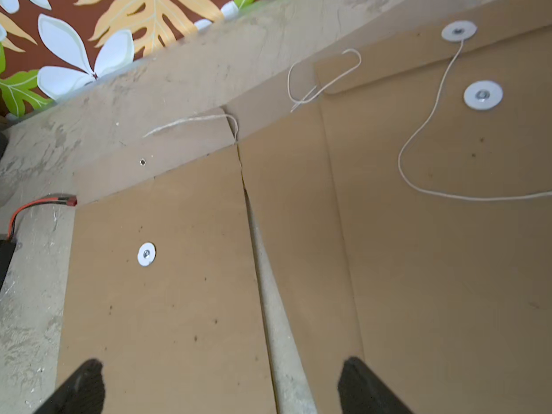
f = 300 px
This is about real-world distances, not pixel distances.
Input: What is the Euclidean distance between the spot at column 140, row 187 and the spot at column 505, row 68?
Output: 14.2 inches.
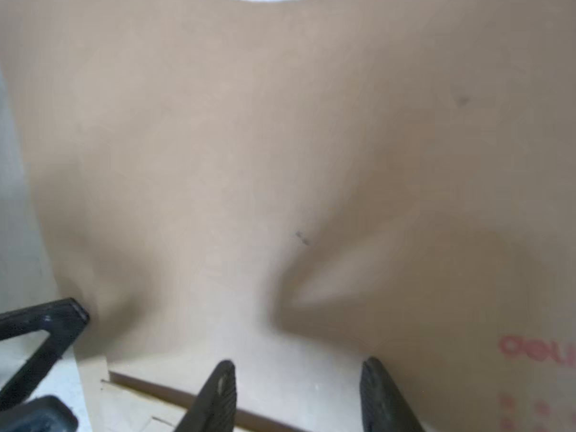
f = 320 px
Input: What is the Euclidean distance between the spot at column 204, row 92 and the spot at column 353, row 247?
Output: 2.6 inches.
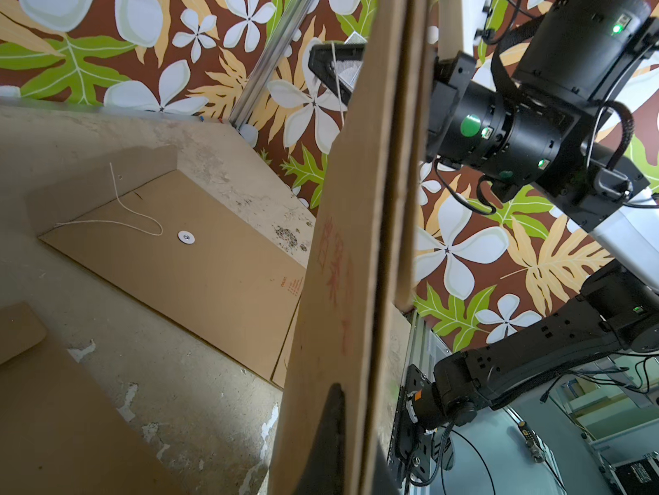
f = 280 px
Input: What is the Euclidean distance between the spot at column 80, row 89 and the spot at column 509, row 423?
Output: 46.6 inches.
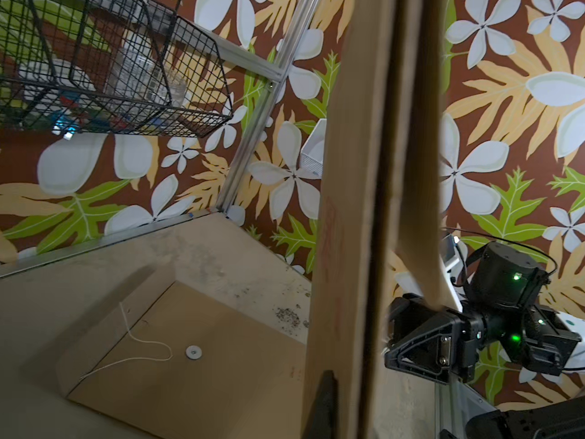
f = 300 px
Input: What is the Euclidean distance between the spot at column 463, row 406 and the spot at column 252, row 116?
Output: 34.2 inches.
